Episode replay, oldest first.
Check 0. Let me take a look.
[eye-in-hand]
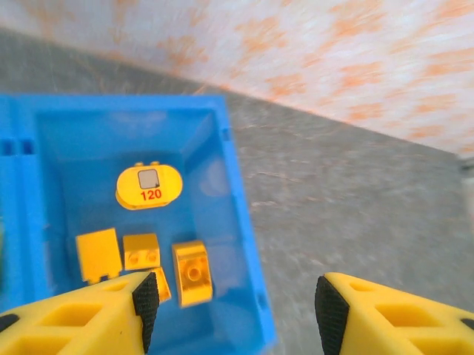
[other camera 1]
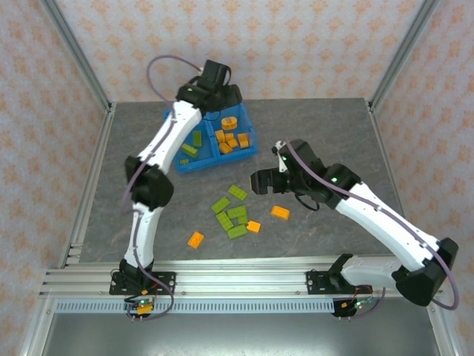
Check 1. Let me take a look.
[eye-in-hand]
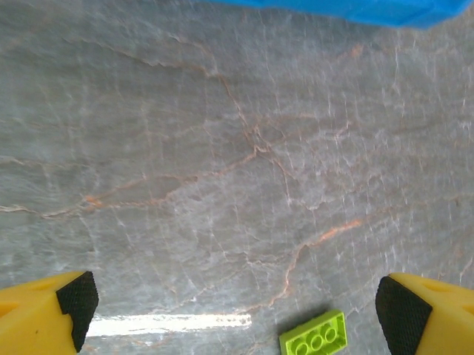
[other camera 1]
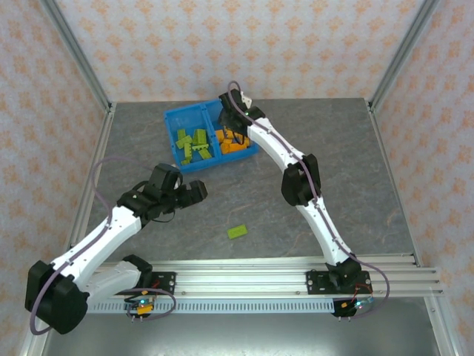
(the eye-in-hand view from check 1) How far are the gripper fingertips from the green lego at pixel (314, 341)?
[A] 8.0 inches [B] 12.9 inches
[A]
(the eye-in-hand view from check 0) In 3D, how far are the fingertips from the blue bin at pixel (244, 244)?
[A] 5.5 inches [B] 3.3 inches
[A]
